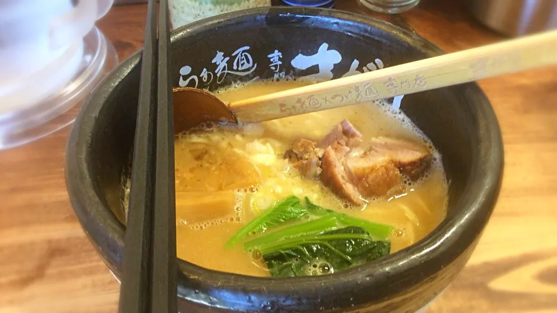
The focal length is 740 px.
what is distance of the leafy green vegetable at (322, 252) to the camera 33.9 centimeters
